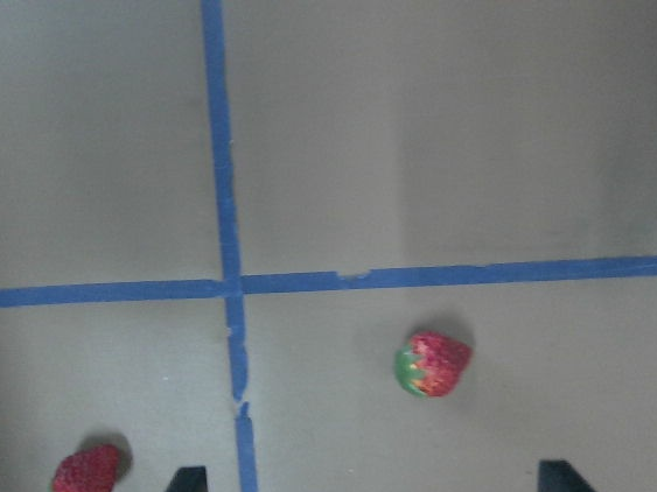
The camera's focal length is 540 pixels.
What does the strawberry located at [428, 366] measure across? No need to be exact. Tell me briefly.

3 centimeters, roughly.

